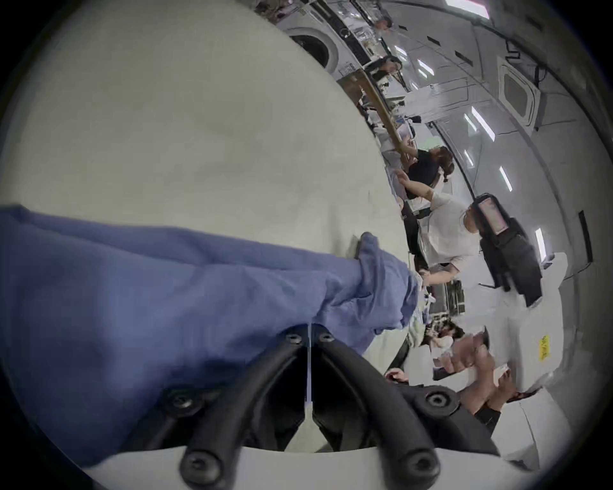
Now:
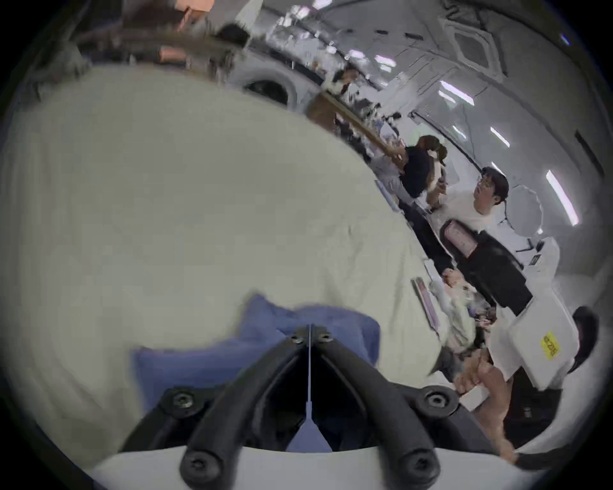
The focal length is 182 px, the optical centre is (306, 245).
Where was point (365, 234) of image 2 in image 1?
[377, 207]
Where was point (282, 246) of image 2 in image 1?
[326, 182]
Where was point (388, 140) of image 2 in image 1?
[403, 137]
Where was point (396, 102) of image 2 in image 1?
[420, 107]
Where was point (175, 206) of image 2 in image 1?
[240, 96]
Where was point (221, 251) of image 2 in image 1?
[279, 159]
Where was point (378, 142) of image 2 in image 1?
[395, 136]
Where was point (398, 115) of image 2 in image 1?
[419, 119]
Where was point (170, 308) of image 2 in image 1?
[216, 194]
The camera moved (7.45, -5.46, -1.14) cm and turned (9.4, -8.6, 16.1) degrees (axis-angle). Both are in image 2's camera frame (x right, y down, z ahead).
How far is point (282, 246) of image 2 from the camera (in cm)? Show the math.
Same point in image 1: (326, 182)
Lens distortion: small
With the camera's turn undone = (326, 182) rotated by (-9.4, 8.6, -16.1) degrees = (339, 206)
Disparity in x = 339 - 282 = 57 px
Pixels from centre = 339 - 306 = 33 px
Depth = (focal length * move right - pixels from centre * move ahead) / disparity = (182 * 7.45 - 33 * (-1.14)) / 57 = (1355.9 - (-37.62)) / 57 = 1393.52 / 57 = 24.4 cm
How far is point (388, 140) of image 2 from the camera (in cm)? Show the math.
Same point in image 1: (403, 137)
Lens distortion: too large to triangulate
Estimated depth ≈ 164.5 cm
